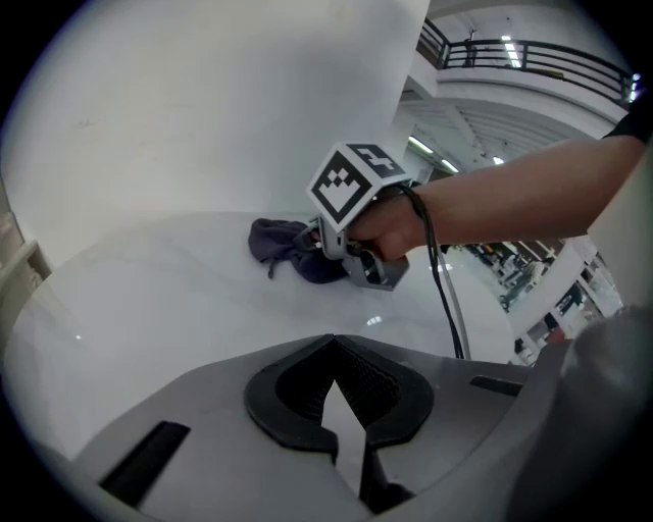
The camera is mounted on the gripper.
Operator: Tell me the distance from the viewpoint to the cloth seen at column 282, row 249.
1. 10.0 inches 2. 5.8 inches 3. 17.2 inches 4. 29.5 inches
Robot: 1
Operator: Need depth of the spot at column 292, row 176 from the camera.
1. 24.5 inches 2. 7.6 inches 3. 13.6 inches
Robot: 3
Operator: Along the viewing direction, how far away is the spot at column 349, row 310?
1. 8.5 inches 2. 4.2 inches
Robot: 1
Operator: Work out how far the spot at column 450, row 168 is from the camera's viewpoint.
1. 98.3 inches 2. 144.7 inches
Robot: 2
Operator: What is the depth value of the spot at column 210, row 154?
1. 9.4 inches 2. 6.2 inches
Robot: 1
Operator: How far away does the spot at column 431, row 310 sit from the point where this was shot?
1. 1.8 inches 2. 10.0 inches 3. 5.6 inches 4. 3.2 inches
Robot: 2
Operator: How much greater is the camera distance to the spot at column 306, row 158 than to the spot at column 265, row 284?
1. 8.2 inches 2. 4.7 inches 3. 14.1 inches
Robot: 2
Operator: Determine the distance from the spot at column 265, row 284 to the cloth seen at column 282, row 249.
1. 1.4 inches 2. 2.8 inches
Robot: 2
